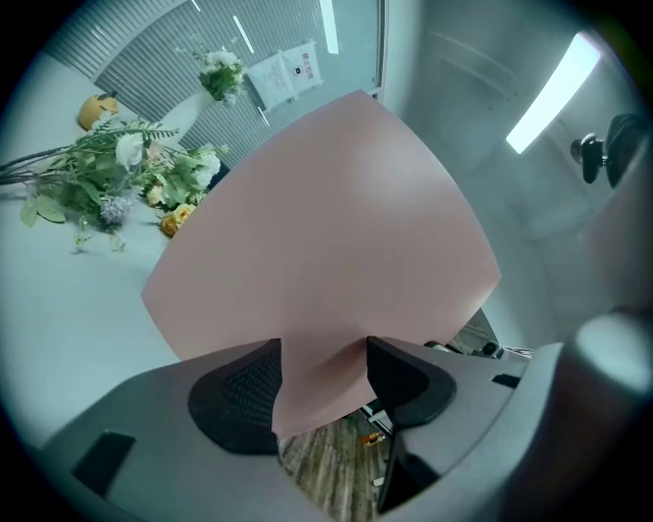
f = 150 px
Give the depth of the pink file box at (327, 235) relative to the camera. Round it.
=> 0.09 m.
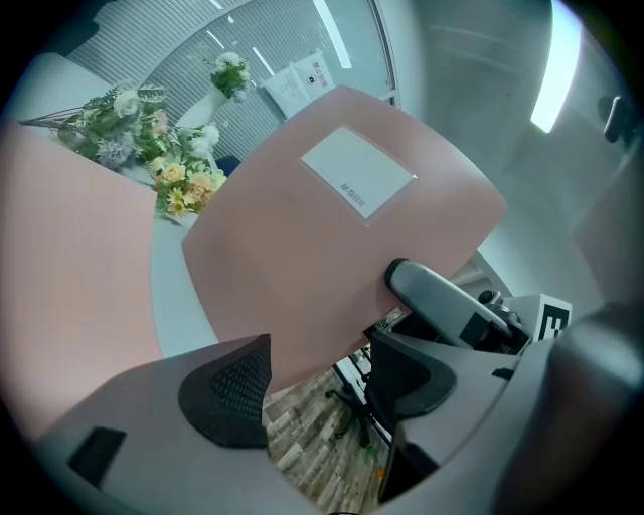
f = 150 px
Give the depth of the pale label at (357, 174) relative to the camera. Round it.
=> 0.12 m.
